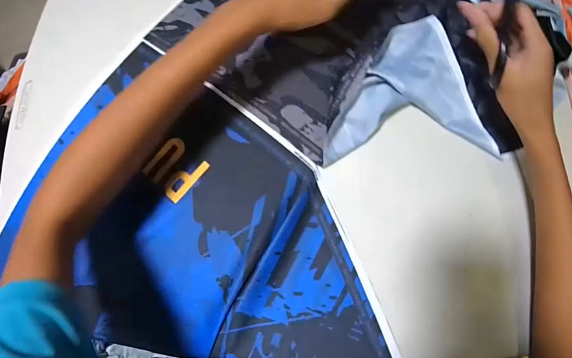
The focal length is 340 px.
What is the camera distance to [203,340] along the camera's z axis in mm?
274

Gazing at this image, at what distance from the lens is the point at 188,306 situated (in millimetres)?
284

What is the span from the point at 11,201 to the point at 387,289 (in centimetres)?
45.2

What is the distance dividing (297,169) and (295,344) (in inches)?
6.36

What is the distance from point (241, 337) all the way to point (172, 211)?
5.43 inches

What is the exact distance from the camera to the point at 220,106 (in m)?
0.331

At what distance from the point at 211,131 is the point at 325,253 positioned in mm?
161

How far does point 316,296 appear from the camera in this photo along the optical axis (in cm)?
28.4

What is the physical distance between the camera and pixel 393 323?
10.73 inches

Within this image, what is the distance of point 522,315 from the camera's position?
0.862 feet

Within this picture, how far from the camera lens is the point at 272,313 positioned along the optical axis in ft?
0.924

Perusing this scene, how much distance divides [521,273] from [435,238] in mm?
112

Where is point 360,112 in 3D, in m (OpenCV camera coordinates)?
(0.072, -0.066, 0.313)

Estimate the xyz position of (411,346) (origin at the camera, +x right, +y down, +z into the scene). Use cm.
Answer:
(12.1, 14.8, 26.5)

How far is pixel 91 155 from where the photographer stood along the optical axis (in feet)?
0.720

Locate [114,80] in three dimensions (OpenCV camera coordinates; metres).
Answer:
(-0.195, -0.125, 0.345)

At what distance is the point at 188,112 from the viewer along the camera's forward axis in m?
0.332
